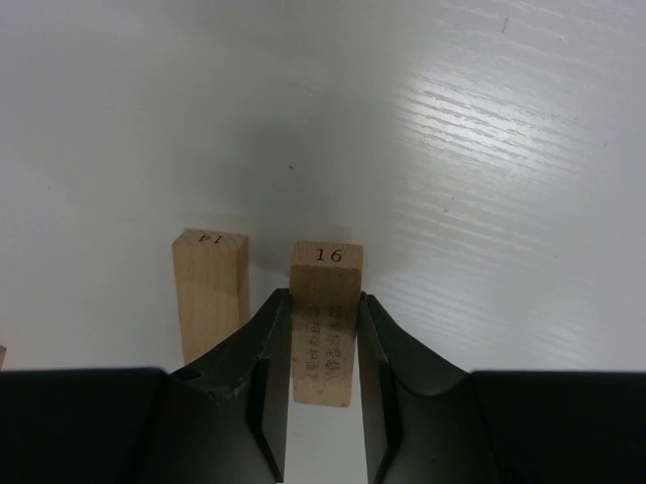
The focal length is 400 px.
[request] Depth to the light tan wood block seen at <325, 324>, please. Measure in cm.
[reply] approx. 13.8 cm
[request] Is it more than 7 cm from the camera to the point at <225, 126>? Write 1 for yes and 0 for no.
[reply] 1
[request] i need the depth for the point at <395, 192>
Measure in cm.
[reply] approx. 14.2 cm
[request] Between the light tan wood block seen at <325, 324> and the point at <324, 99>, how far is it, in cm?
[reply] approx. 7.6 cm
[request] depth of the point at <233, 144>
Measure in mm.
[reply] approx. 139 mm
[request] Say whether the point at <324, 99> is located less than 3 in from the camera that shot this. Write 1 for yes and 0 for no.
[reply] 0
